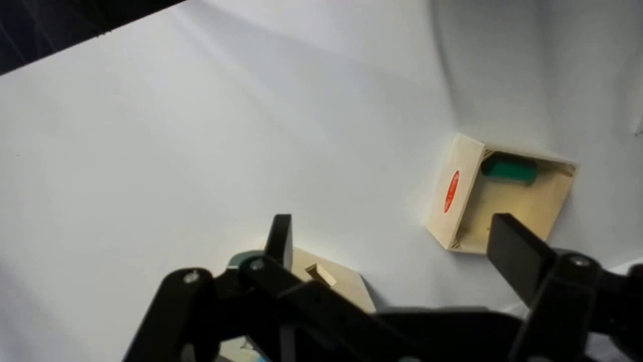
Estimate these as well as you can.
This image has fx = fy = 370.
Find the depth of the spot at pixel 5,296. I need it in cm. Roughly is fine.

approx. 43 centimeters

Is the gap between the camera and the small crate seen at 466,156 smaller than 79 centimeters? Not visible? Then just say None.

yes

